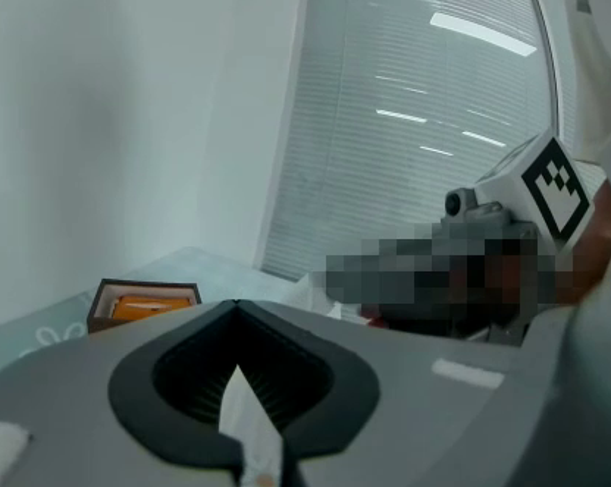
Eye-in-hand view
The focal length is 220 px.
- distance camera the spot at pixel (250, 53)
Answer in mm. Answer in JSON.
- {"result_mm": 614}
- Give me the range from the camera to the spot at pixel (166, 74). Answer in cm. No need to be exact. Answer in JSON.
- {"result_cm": 39}
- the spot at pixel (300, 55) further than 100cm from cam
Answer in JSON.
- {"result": false}
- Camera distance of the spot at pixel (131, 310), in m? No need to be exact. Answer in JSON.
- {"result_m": 0.30}
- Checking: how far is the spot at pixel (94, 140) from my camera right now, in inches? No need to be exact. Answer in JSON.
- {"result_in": 11}
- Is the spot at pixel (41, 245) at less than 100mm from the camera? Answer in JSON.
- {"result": false}
